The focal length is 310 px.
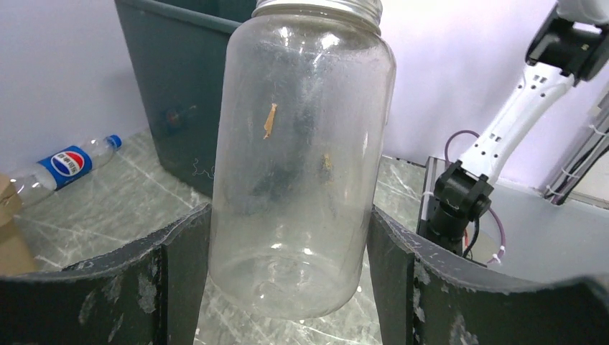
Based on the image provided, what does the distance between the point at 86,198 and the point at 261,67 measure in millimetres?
617

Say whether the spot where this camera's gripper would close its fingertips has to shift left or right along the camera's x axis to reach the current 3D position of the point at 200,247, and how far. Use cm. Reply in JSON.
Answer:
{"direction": "left", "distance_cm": 3.5}

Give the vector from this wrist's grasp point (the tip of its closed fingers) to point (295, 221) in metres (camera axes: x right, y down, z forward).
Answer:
(0.003, 0.001, -0.029)

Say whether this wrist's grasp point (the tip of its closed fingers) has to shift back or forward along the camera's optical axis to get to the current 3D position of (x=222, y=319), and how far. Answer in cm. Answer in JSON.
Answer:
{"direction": "forward", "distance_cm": 27.7}

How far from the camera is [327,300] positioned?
4.87 inches

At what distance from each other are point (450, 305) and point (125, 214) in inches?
24.13

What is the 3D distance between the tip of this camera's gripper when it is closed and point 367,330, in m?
0.366

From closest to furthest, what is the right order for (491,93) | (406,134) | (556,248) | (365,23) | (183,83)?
(365,23), (183,83), (556,248), (491,93), (406,134)

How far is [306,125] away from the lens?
11.4cm

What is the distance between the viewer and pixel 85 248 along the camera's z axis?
1.618ft

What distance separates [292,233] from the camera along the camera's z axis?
0.397ft

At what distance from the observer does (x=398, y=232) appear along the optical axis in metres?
0.106

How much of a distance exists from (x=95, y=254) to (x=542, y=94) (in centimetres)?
73.1

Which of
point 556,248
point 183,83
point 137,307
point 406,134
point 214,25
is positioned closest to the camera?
point 137,307

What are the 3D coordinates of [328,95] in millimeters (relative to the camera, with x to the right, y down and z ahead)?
(9, -28, 112)

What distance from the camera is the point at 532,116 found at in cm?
46.8

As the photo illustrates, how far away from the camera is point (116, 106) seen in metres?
0.707

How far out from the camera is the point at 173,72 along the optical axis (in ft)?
1.545

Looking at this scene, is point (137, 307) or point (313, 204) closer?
point (137, 307)

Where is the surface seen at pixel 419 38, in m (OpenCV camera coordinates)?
(0.264, -0.312, 0.705)

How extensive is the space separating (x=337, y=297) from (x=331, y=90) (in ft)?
0.268

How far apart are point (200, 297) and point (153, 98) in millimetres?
512

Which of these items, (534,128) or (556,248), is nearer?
(556,248)

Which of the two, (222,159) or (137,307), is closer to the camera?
(137,307)

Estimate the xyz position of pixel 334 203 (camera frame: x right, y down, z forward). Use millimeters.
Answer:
(12, 11, 122)

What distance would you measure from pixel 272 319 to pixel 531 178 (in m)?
0.730

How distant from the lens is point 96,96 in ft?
2.149
